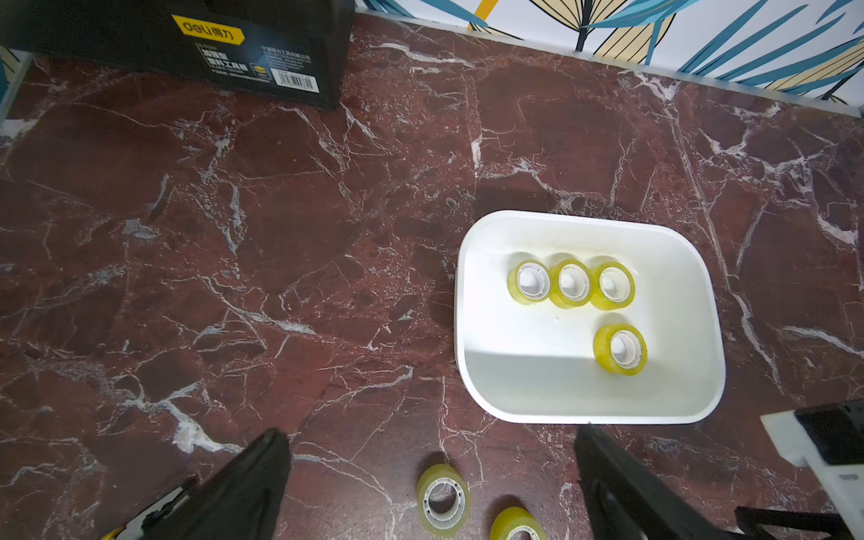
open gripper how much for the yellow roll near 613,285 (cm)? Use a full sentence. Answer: A gripper closing on the yellow roll near 613,285 needs an opening of about 4.9 cm.
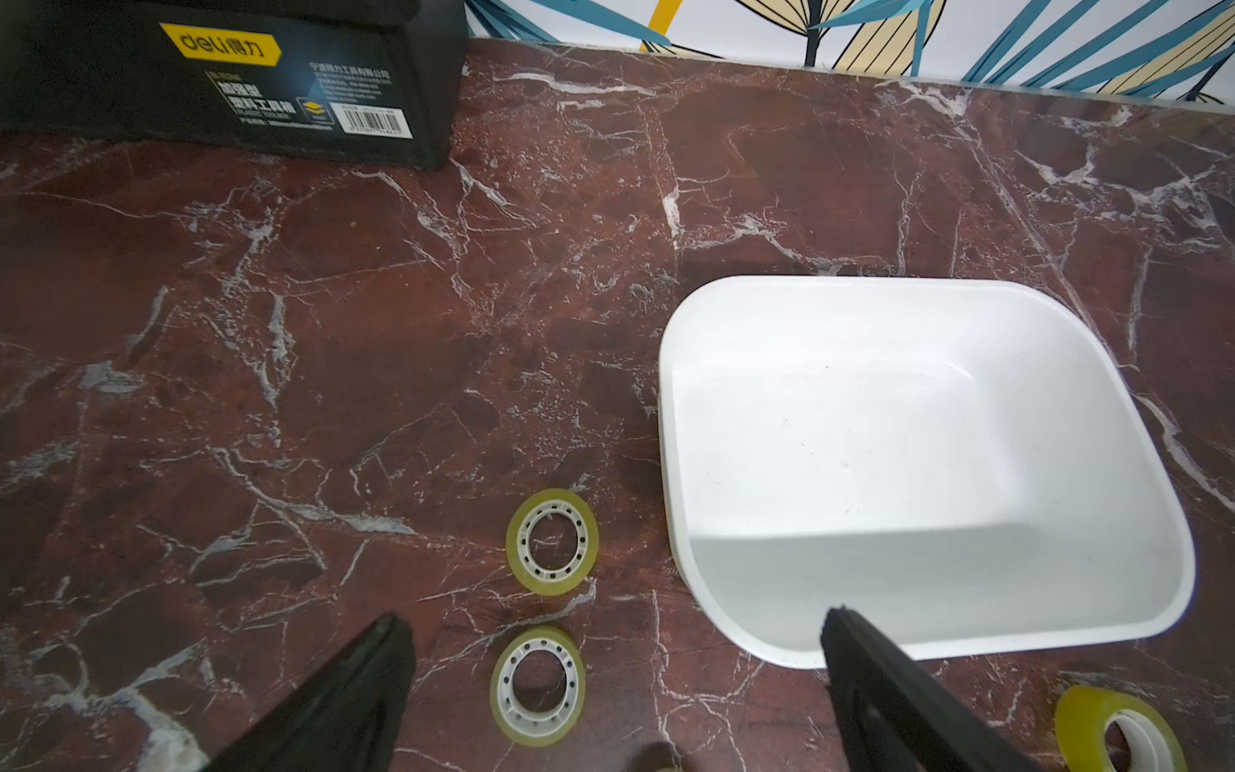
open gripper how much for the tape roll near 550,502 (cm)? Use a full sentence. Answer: A gripper closing on the tape roll near 550,502 needs an opening of about 4.5 cm.
